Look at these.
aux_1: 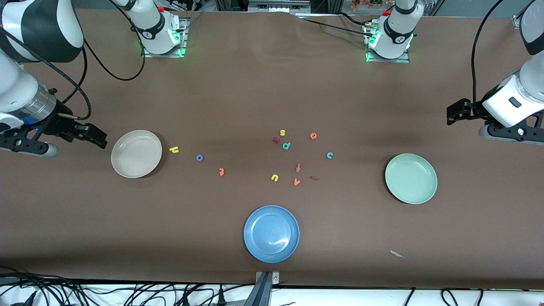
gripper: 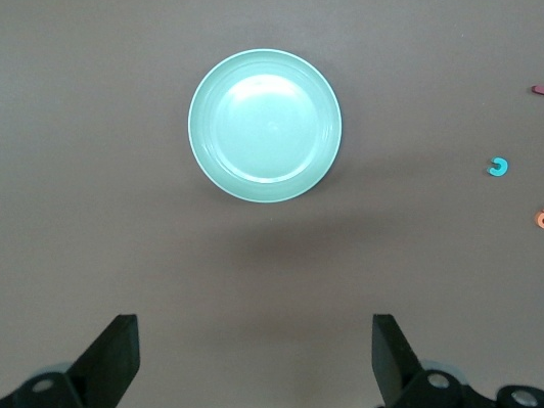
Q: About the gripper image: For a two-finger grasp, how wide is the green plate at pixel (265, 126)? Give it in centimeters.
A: 19.7
